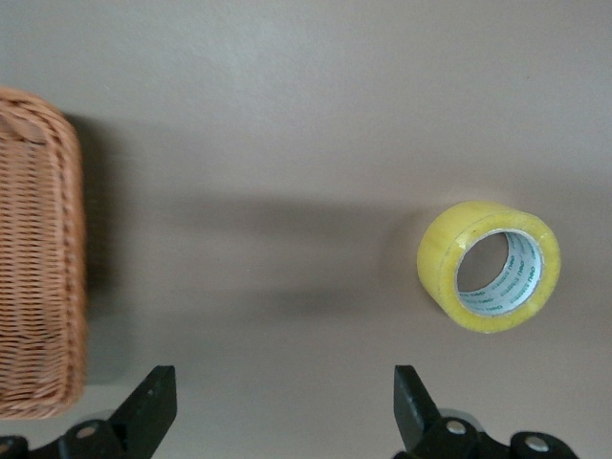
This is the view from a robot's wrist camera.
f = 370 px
From the viewpoint of this photo, the brown basket @ column 37, row 258 is thirty-one centimetres away.
The estimated depth of point column 250, row 387 from the camera is thirty-seven centimetres.
The distance between the lens and point column 406, row 181 is thirty-three centimetres.
Relative to the camera, point column 32, row 330 sits at a depth of thirty-two centimetres.
Going straight from point column 32, row 330 to point column 434, row 306 covers thirty-seven centimetres.
From the viewpoint of this photo, point column 124, row 387 is thirty-five centimetres away.
